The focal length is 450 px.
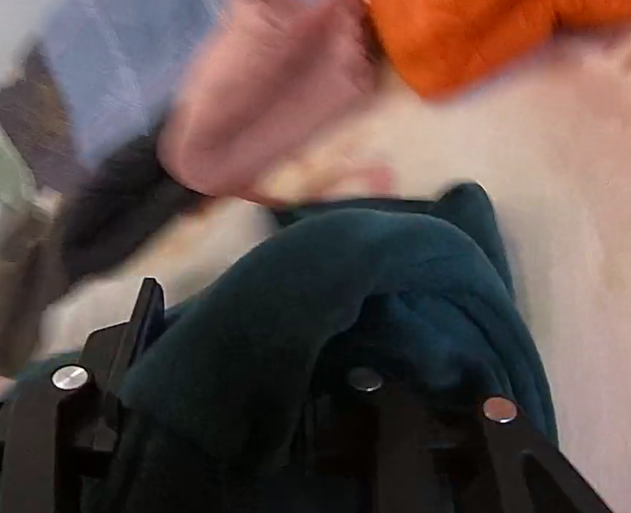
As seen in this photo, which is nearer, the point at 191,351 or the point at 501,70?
the point at 191,351

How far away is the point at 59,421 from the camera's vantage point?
6.8 cm

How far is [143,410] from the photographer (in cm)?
7.8

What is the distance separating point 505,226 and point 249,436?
212 millimetres

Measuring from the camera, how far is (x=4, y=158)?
138.6 cm

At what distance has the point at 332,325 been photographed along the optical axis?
92 millimetres

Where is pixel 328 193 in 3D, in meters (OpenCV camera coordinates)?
(0.011, -0.050, 0.363)

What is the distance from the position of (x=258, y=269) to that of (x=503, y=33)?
27.0 cm

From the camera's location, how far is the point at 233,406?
0.269ft

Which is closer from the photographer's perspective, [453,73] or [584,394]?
[584,394]

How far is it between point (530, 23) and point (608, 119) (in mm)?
82

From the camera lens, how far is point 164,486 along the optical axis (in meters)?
0.074

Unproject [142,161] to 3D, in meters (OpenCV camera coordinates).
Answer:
(-0.197, -0.107, 0.484)

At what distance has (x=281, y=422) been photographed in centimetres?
8.5

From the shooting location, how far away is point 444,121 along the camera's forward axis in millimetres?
320

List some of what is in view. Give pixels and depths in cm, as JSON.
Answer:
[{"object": "pink garment", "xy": [271, 88], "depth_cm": 38.4}]

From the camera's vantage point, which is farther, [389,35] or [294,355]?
[389,35]

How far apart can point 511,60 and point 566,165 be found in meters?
0.105
